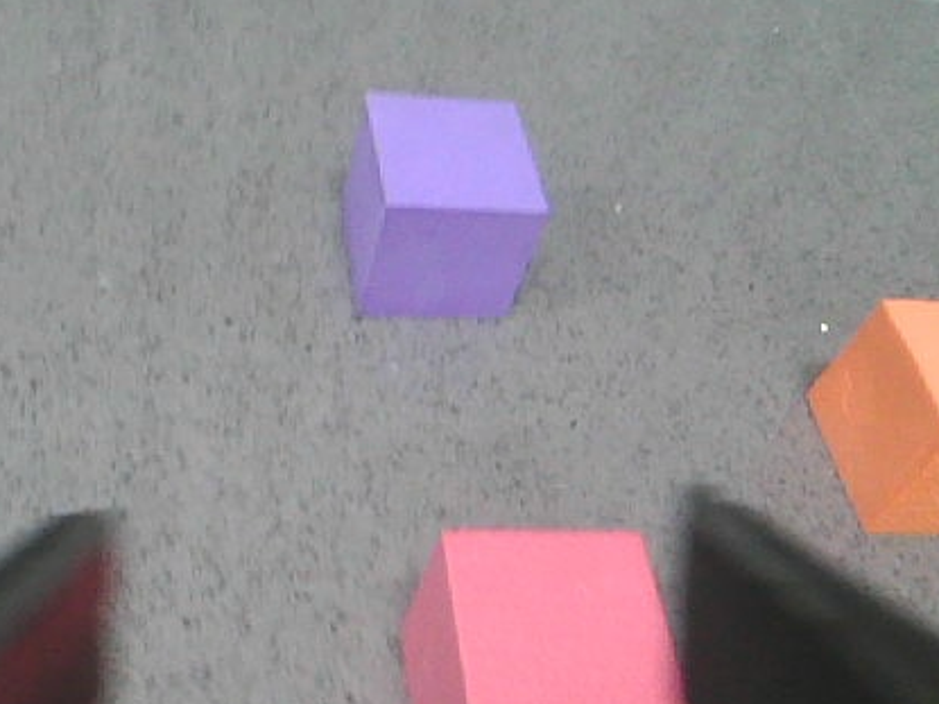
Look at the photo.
- jaw alignment to the pink-red cube at <546, 687>: right: 4.2 cm / down: 11.3 cm
- the purple cube at <444, 202> left-right relation to gripper: right
- end effector to the pink-red cube at <546, 687> axial: 13.5 cm
